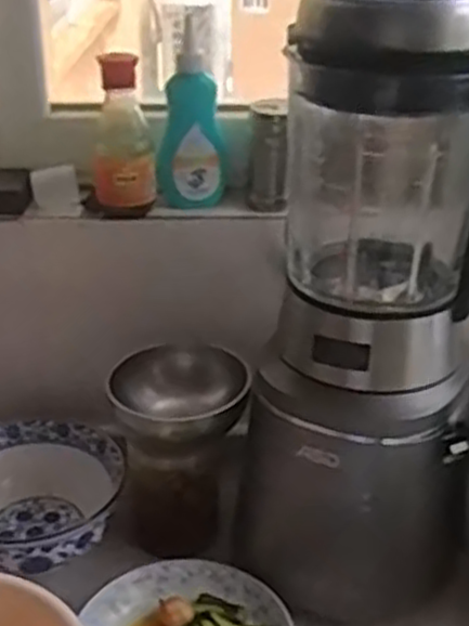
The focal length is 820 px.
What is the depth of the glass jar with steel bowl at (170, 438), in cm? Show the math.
Edges: (178, 344), (178, 557)
True span ≈ 19.1 cm
Span in pixels = 557 - 344 = 213 px
Depth = focal length * true span / span in pixels = 820 * 19.1 / 213 = 73.5 cm
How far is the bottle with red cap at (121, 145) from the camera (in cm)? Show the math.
Edges: (125, 52), (124, 217)
True span ≈ 14.4 cm
Span in pixels = sqrt((125 - 124)^2 + (217 - 52)^2) = 165 px
Depth = focal length * true span / span in pixels = 820 * 14.4 / 165 = 71.6 cm
